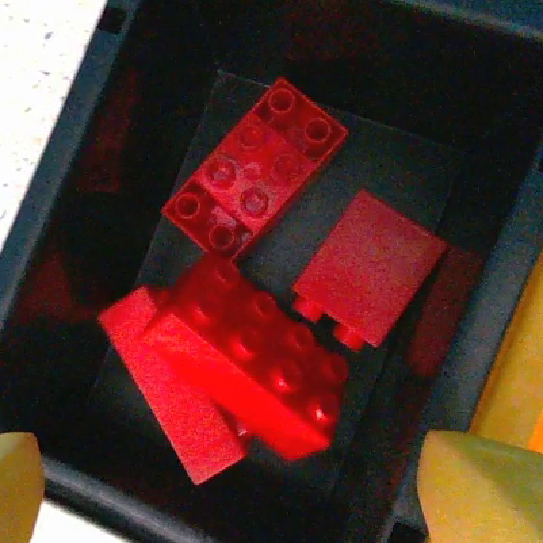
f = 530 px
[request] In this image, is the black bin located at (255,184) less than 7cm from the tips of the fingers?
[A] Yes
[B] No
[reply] B
